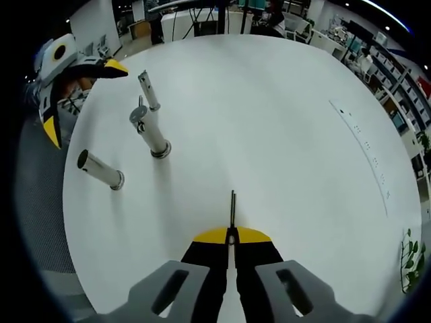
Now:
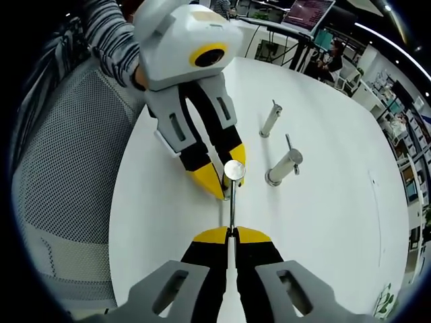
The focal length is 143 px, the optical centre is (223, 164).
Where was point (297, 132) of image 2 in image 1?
[203, 88]
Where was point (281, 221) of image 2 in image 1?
[181, 197]
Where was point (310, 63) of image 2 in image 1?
[254, 26]
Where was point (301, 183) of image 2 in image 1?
[206, 141]
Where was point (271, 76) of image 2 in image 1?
[181, 50]
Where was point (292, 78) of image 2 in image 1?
[209, 42]
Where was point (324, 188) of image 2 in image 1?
[250, 137]
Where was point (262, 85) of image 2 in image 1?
[168, 62]
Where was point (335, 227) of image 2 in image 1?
[285, 184]
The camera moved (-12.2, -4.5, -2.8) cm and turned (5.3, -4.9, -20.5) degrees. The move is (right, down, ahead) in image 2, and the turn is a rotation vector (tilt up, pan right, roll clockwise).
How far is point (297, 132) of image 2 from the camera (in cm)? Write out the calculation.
Same point in image 1: (203, 88)
Lens distortion: too large to triangulate
Estimated depth ~ 25.5 cm
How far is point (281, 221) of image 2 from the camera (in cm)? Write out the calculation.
Same point in image 1: (181, 197)
Lens distortion: too large to triangulate
Estimated depth ~ 17.1 cm
